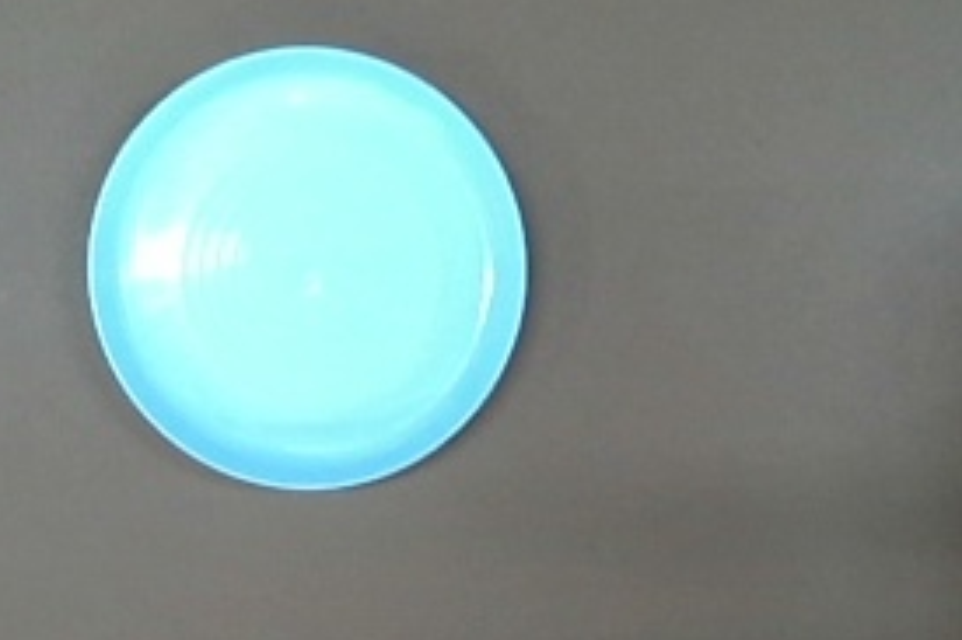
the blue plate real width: 18.7 centimeters
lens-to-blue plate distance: 58.7 centimeters
